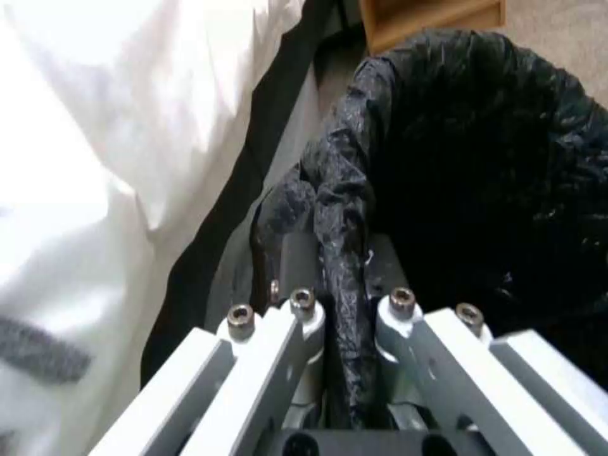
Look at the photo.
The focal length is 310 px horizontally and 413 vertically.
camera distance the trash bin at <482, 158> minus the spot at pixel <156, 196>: -7 cm
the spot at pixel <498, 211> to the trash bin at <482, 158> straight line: 3 cm
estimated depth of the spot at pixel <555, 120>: 17 cm
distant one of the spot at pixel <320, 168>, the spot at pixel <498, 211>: the spot at pixel <498, 211>
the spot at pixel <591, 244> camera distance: 18 cm
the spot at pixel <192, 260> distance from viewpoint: 35 cm
